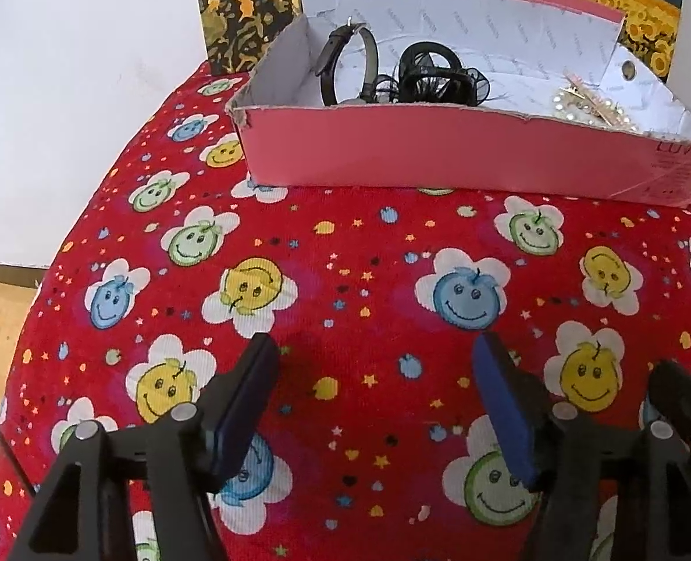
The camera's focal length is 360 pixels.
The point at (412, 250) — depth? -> 0.148 m
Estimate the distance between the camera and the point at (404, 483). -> 0.097 m
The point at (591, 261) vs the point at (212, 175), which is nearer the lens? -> The point at (591, 261)
